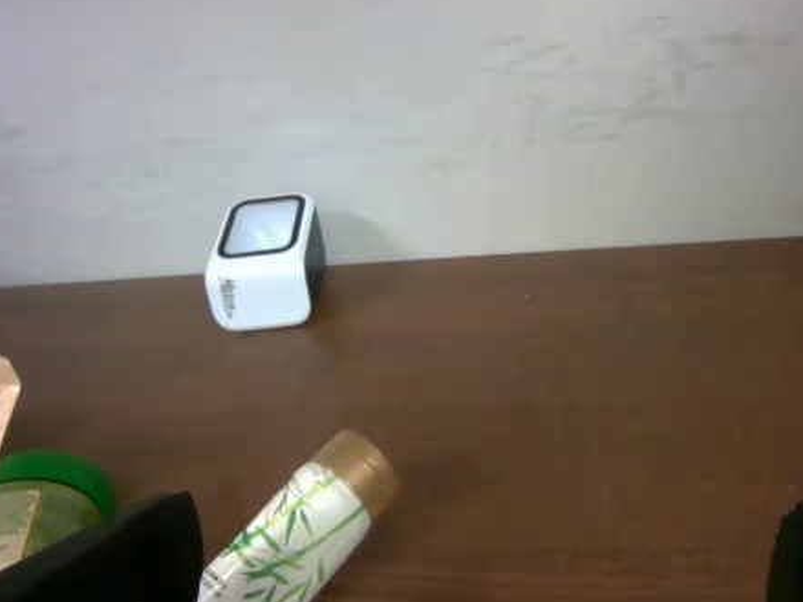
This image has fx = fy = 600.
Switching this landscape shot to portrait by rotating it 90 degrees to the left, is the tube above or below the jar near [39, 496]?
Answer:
above
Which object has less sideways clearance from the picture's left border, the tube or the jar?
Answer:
the jar
